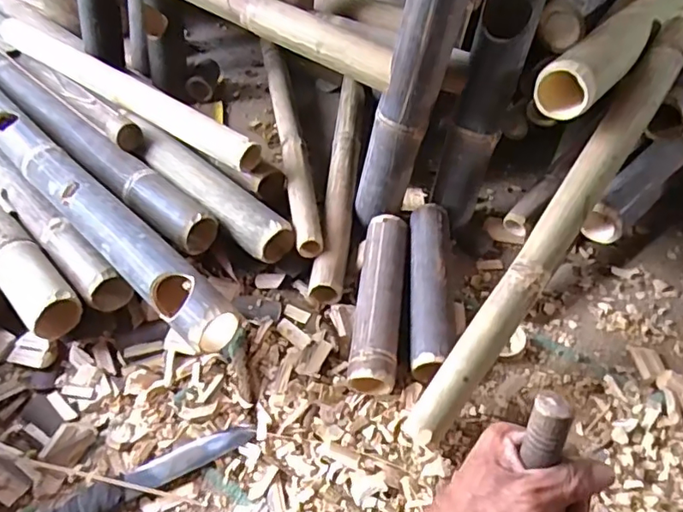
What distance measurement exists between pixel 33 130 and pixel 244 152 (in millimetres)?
337

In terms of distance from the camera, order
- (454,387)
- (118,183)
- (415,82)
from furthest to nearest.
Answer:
1. (118,183)
2. (415,82)
3. (454,387)

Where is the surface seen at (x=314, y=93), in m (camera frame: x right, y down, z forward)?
(-0.054, -0.321, 1.105)

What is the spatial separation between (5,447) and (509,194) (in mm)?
796

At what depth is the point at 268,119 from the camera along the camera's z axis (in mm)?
1055

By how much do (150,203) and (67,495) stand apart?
0.39 meters

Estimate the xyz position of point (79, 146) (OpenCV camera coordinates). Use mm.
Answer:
(-424, -177, 908)

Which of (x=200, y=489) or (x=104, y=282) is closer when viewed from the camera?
(x=200, y=489)

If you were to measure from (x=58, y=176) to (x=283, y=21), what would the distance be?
1.256ft

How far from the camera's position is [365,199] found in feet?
2.73

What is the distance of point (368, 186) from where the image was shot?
82.2 centimetres

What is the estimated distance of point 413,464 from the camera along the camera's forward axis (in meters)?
0.65

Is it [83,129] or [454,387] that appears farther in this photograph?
[83,129]

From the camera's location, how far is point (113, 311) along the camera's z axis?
78.7 cm

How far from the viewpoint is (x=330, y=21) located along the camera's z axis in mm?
785

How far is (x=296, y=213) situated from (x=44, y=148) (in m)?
0.38

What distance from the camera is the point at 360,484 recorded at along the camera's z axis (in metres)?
0.62

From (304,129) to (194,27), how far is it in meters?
0.50

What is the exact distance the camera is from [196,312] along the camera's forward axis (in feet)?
2.04

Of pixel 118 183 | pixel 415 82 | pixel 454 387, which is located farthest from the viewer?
pixel 118 183

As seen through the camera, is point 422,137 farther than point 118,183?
No

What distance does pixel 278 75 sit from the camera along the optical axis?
1.06 metres

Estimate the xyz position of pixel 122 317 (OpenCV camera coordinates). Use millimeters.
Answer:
(-306, 86, 783)
